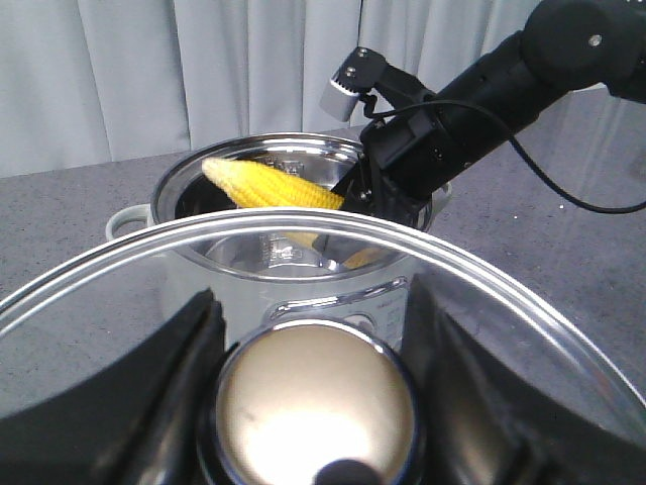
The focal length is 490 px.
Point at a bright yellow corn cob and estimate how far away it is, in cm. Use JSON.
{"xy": [267, 186], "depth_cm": 42.1}
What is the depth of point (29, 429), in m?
0.065
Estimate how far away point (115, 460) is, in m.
0.062
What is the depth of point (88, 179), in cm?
69.2
